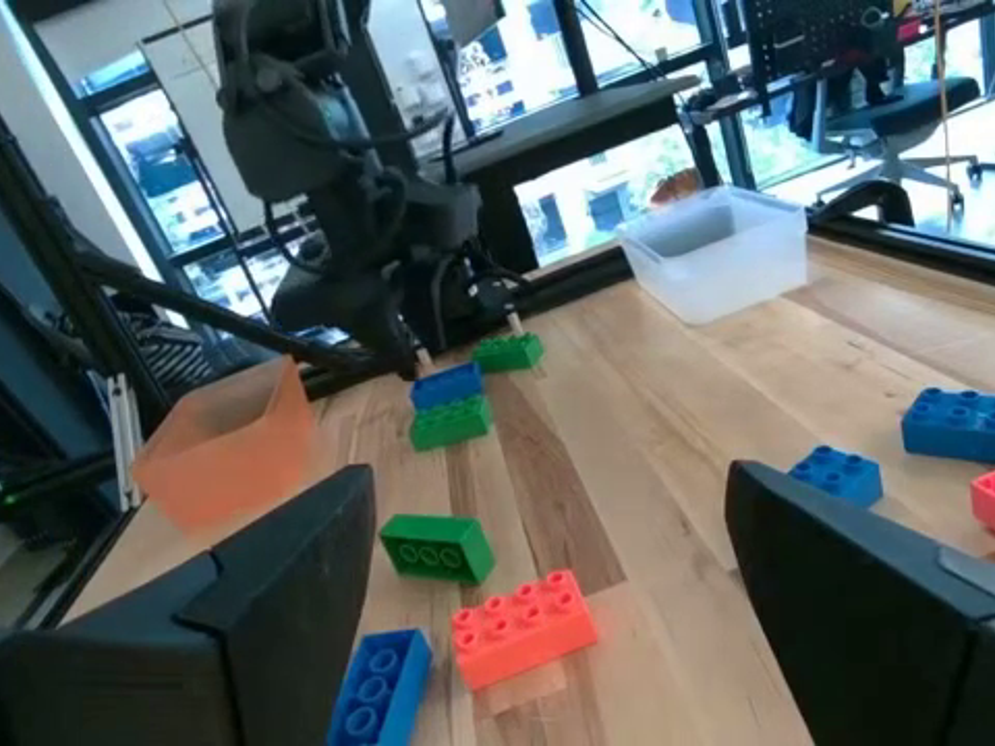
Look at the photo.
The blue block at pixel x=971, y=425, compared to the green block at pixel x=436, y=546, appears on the right side in the image.
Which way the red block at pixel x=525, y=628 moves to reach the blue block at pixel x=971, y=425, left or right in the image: right.
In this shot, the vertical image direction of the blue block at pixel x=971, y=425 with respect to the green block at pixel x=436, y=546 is up.
